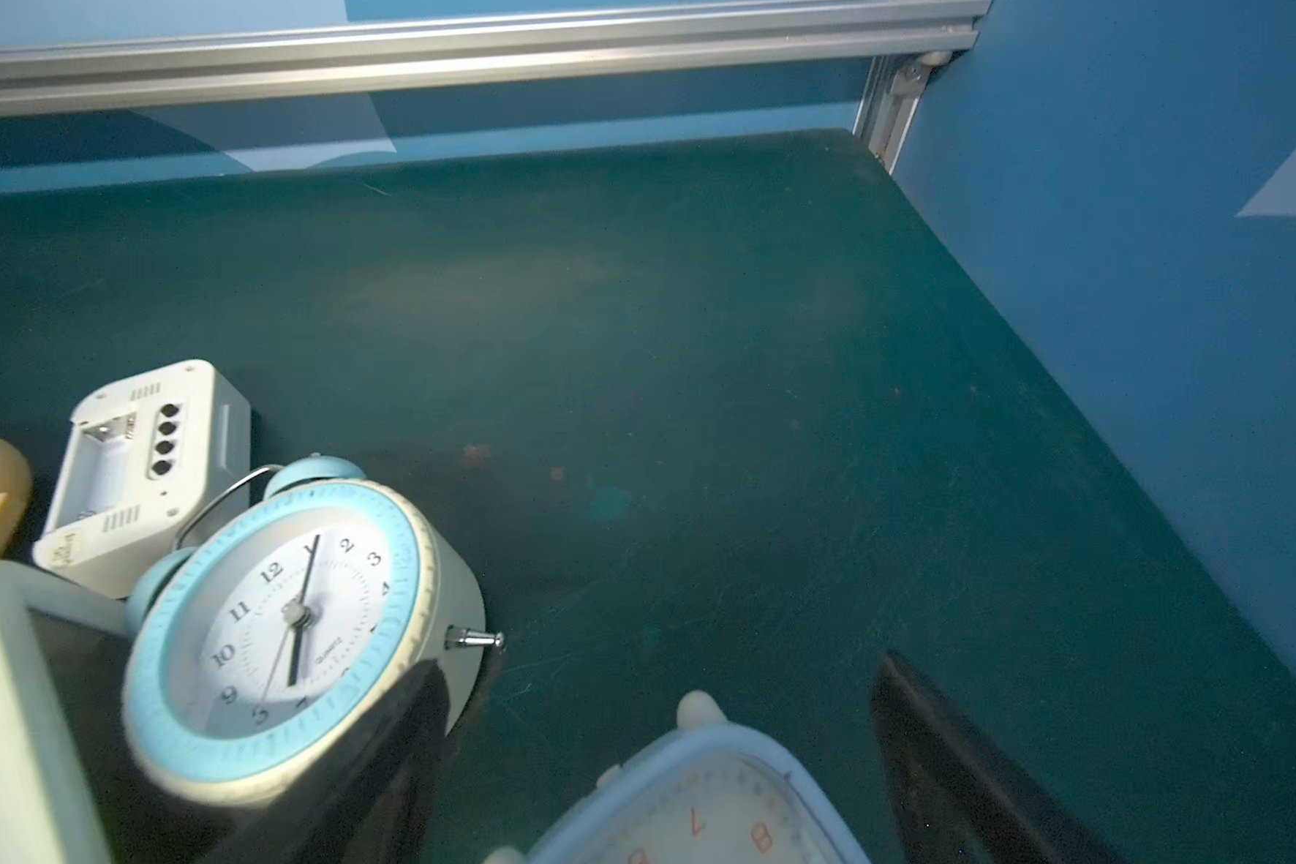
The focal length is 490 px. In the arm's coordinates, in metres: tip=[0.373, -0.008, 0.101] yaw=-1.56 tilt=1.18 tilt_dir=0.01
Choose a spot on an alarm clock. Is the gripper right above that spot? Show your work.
Alarm clock: pixel (284, 621)
Where the gripper would land: (642, 784)
Error right in the picture ≈ -0.109 m
Error up in the picture ≈ 0.031 m
Picture right, in the arm's axes = (cos(yaw), sin(yaw)) = (cos(-1.56), sin(-1.56)) = (0.011, -1.000)
Picture up, in the arm's axes = (-sin(yaw), cos(yaw)) = (1.000, 0.011)
Move = error right × picture right + error up × picture up = -0.109 × (0.011, -1.000) + 0.031 × (1.000, 0.011) = (0.030, 0.109) m
Goal = tip + move = (0.373, -0.008) + (0.030, 0.109) = (0.403, 0.101) m
Distance to move = √(0.030² + 0.109²) = 0.113 m
Lined up (within 0.02 m)? 0.113 ≥ 0.02, so no
